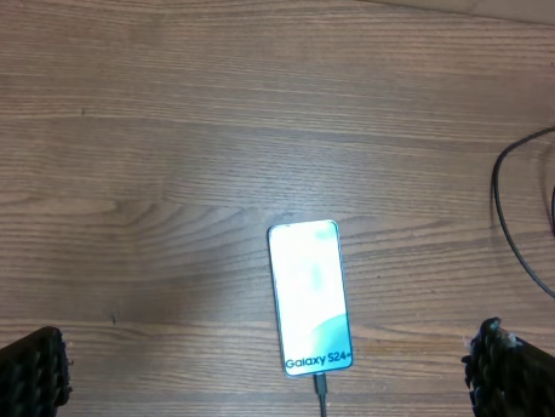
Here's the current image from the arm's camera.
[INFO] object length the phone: 0.16 m.
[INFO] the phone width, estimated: 0.08 m.
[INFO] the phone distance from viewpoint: 0.42 m.
